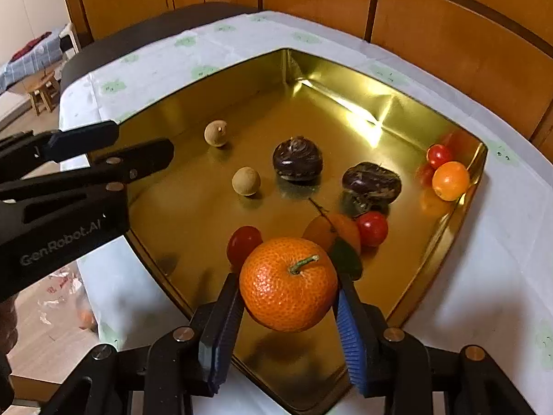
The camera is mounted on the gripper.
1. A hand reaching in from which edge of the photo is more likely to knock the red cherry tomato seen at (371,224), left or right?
Right
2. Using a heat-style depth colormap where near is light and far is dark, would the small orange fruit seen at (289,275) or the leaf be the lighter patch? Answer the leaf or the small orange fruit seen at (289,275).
The small orange fruit
